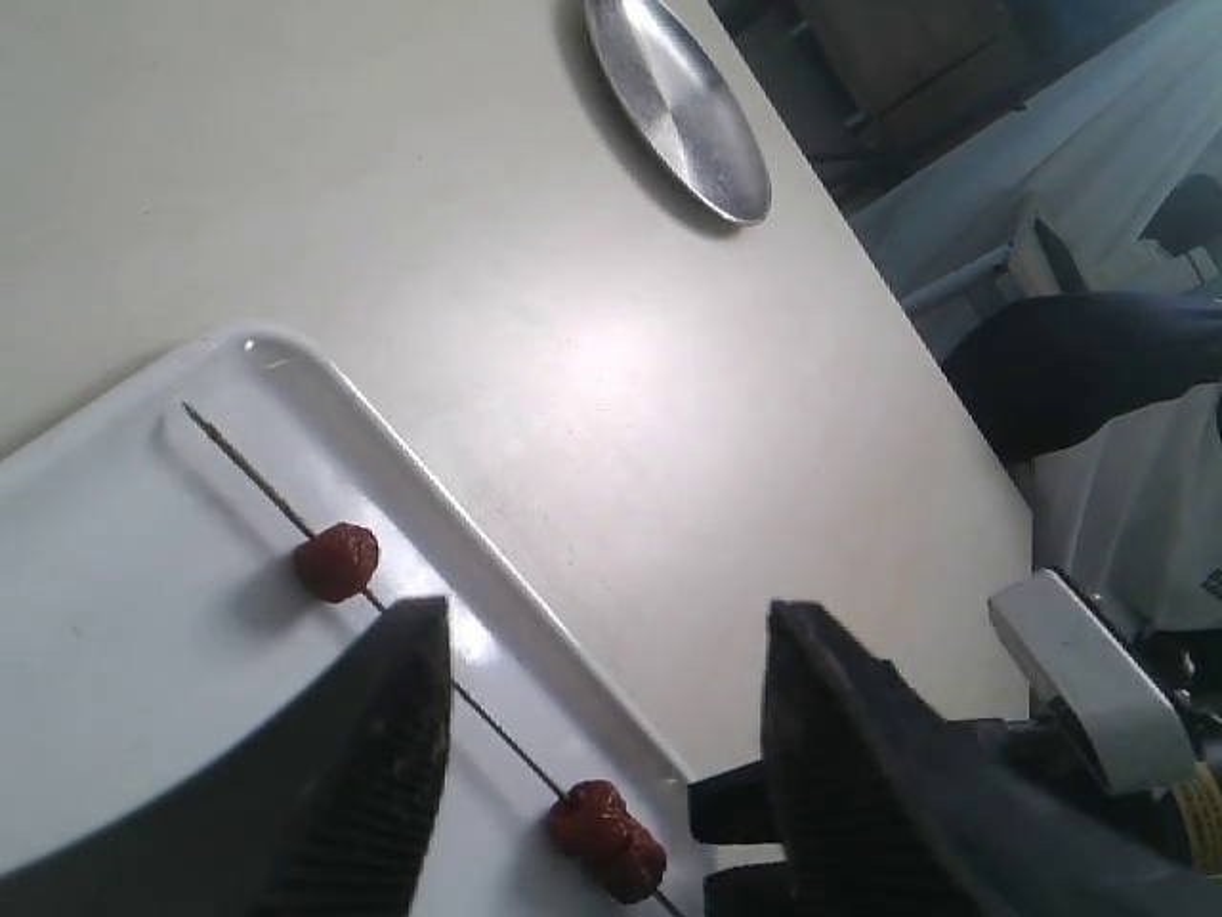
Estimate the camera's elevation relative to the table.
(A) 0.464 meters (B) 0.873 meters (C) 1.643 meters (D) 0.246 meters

D

